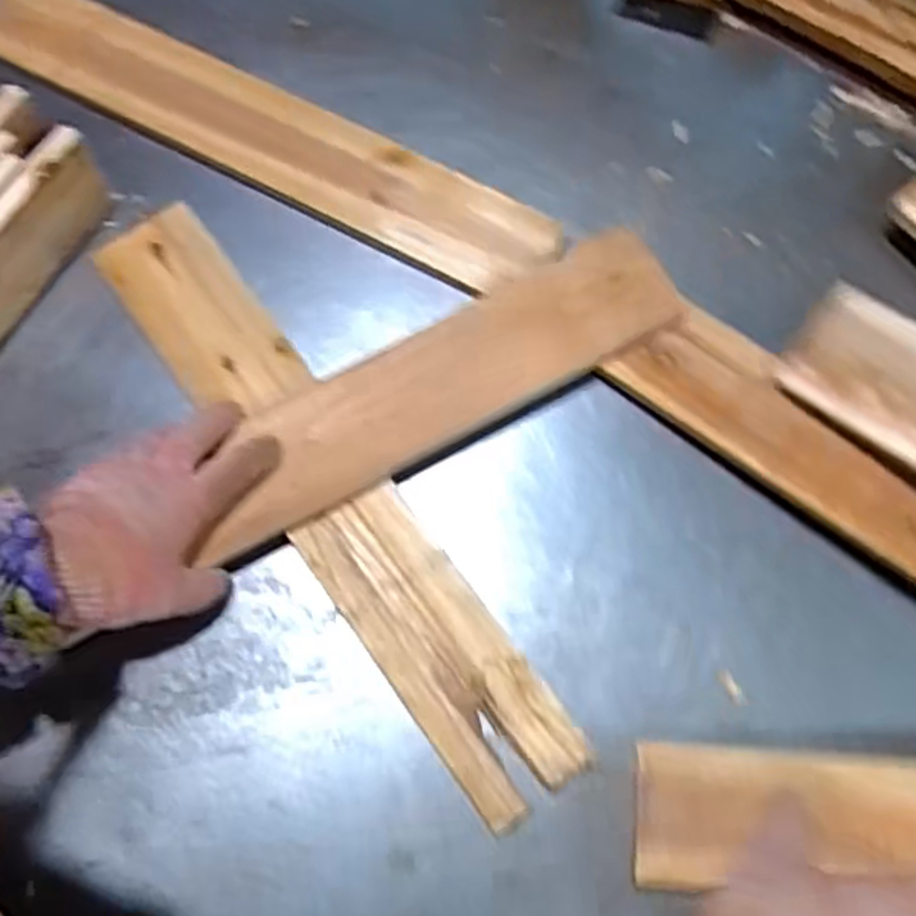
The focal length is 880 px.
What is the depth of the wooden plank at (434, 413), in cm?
59.5
